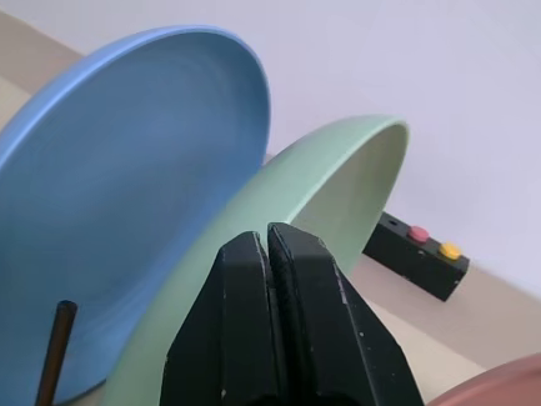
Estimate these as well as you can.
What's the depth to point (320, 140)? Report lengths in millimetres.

136mm

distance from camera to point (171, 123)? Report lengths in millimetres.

221mm

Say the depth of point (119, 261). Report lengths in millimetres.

241mm

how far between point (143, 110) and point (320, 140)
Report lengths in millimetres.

92mm

